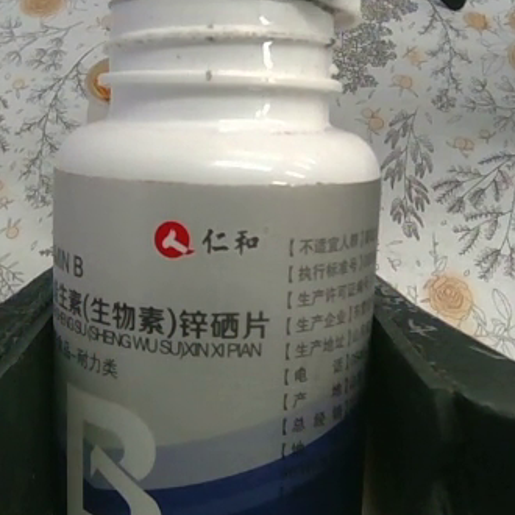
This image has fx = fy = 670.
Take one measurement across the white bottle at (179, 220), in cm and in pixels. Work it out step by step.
True size ≈ 4.6 cm
Edges: (53, 220), (378, 220)
Apparent size = 378 - 53 = 325 px
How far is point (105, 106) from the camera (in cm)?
50.9
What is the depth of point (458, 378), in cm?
8.0
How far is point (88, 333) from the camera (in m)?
0.090
